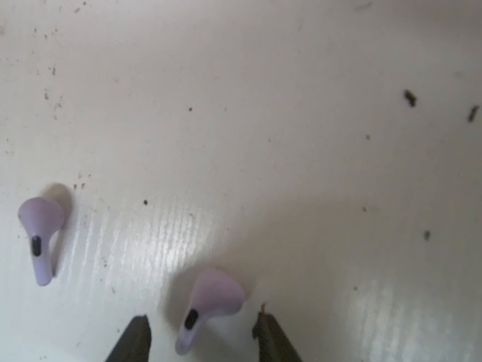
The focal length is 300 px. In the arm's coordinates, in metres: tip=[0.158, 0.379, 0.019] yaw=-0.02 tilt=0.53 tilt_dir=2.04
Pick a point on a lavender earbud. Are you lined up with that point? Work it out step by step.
Lavender earbud: pixel (216, 298)
Spot straight below the gripper: (201, 328)
Offset right in the picture: about 0.005 m
Offset up in the picture: about 0.009 m
Picture right, in the arm's axes = (cos(yaw), sin(yaw)) = (cos(-0.02), sin(-0.02)) = (1.000, -0.020)
Picture up, in the arm's axes = (-sin(yaw), cos(yaw)) = (0.020, 1.000)
Move = offset right * picture right + offset up * picture up = 0.005 * (1.000, -0.020) + 0.009 * (0.020, 1.000) = (0.005, 0.009) m
Target = tip + move = (0.158, 0.379) + (0.005, 0.009) = (0.163, 0.388) m
Distance to move = sqrt(0.005^2 + 0.009^2) = 0.010 m
Lined up (within 0.02 m)? 0.010 < 0.02, so yes
